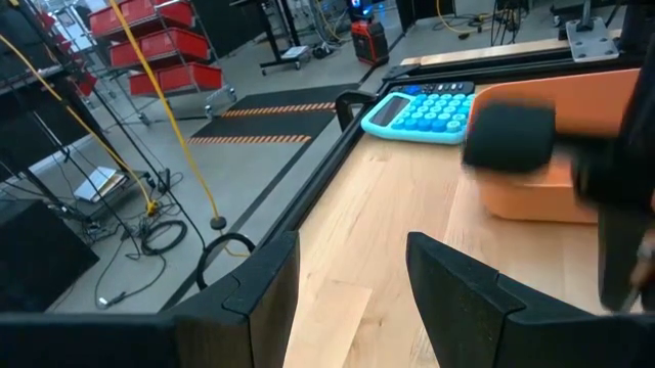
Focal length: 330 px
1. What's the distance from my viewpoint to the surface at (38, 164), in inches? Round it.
The camera sees the surface at (38, 164) at a depth of 122 in.
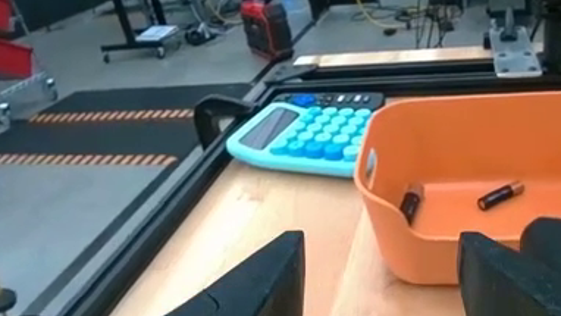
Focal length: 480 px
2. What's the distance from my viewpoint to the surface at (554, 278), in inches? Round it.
The camera sees the surface at (554, 278) at a depth of 3 in.
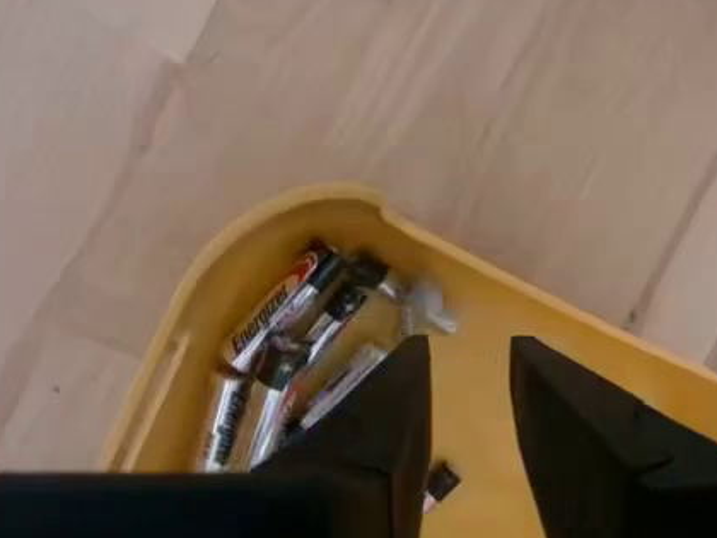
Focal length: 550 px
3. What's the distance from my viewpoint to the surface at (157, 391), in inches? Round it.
The camera sees the surface at (157, 391) at a depth of 8 in.
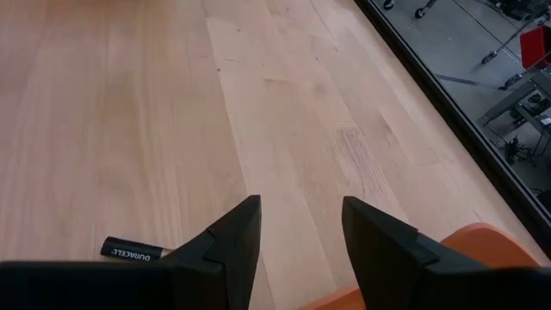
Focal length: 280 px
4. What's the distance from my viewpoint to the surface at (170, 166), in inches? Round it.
The camera sees the surface at (170, 166) at a depth of 7 in.
